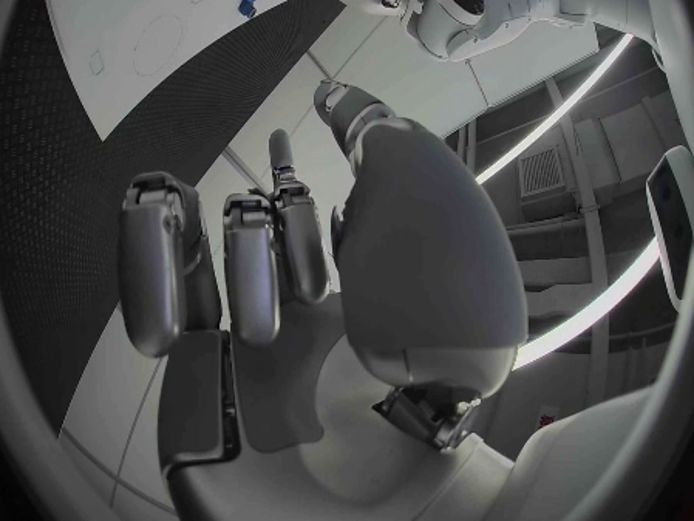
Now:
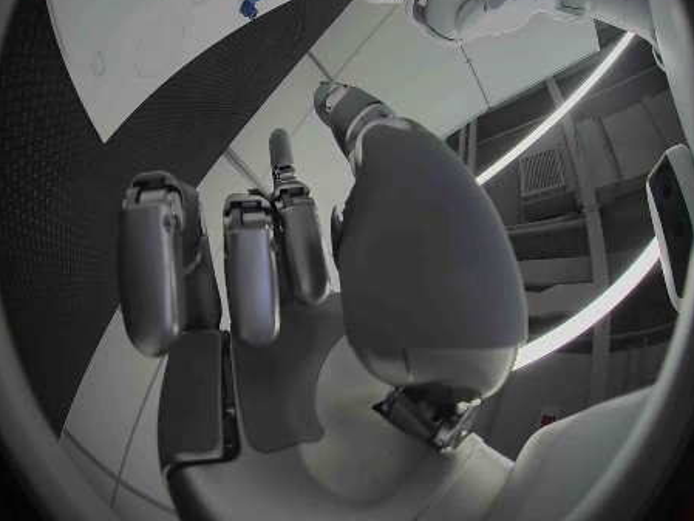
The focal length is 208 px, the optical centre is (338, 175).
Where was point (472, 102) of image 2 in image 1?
[471, 103]
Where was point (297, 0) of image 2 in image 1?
[295, 0]
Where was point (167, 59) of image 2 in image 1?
[166, 58]
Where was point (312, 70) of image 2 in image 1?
[312, 69]
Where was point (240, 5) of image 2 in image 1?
[238, 4]
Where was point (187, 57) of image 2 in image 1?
[186, 56]
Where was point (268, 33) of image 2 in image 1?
[266, 32]
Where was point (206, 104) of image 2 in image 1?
[204, 103]
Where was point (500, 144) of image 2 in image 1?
[499, 144]
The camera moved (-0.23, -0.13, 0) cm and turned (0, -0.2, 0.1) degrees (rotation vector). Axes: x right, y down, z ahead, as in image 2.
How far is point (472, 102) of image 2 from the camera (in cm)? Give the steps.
Match in image 1: (471, 103)
Lens distortion: too large to triangulate
Depth by eye ≈ 134.7 cm
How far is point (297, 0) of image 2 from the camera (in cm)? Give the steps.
Match in image 1: (295, 0)
Lens distortion: too large to triangulate
Depth by eye ≈ 44.6 cm
